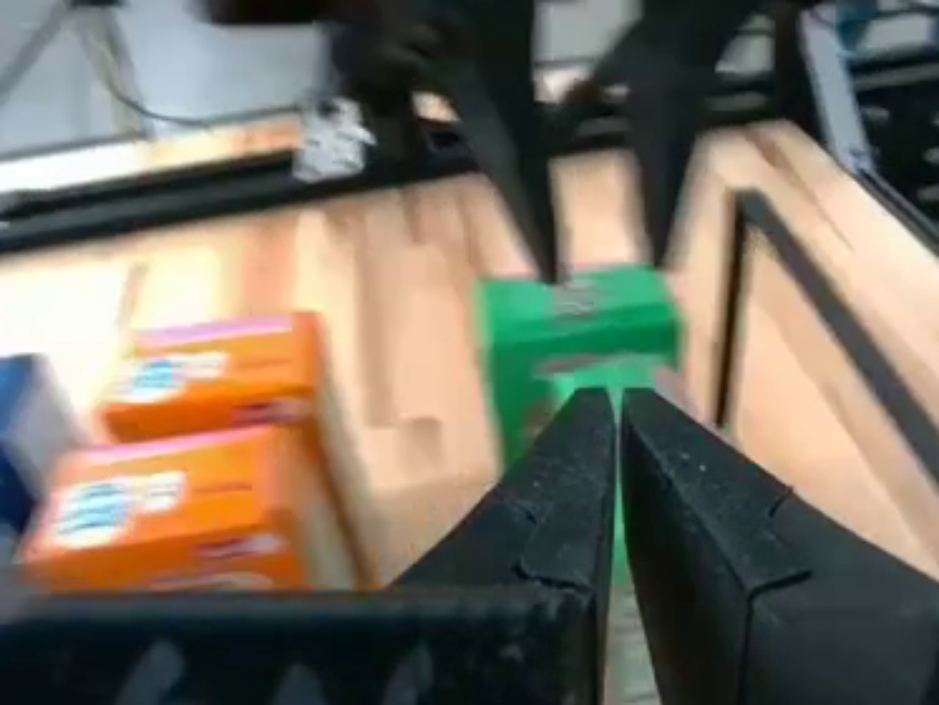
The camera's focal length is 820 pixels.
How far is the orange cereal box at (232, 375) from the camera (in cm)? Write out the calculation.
Actual size: about 6.9 cm
Edges: (114, 387), (317, 367)
Size in the image = sqrt((317 - 114)^2 + (387 - 367)^2) = 204 px
Distance from the camera = focal length * actual size / size in the image = 820 * 6.9 / 204 = 27.7 cm
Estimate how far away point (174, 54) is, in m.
3.33
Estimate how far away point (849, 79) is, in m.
0.77
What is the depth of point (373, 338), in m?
0.55
